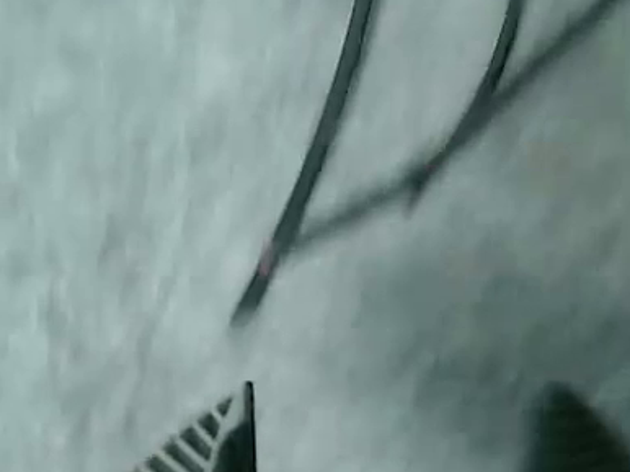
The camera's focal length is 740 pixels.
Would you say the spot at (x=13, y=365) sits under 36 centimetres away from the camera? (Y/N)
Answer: Y
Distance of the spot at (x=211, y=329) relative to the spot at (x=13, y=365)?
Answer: 4.8 centimetres
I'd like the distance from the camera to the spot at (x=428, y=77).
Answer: 16.9 centimetres
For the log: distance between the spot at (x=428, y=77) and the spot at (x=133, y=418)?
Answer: 10.2 centimetres
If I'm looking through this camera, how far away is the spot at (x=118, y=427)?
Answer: 16.7 centimetres
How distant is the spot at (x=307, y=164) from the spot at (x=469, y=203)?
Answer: 3.7 centimetres
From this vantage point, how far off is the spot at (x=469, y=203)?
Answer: 16.2 centimetres
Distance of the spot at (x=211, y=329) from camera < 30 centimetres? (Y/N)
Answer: Y
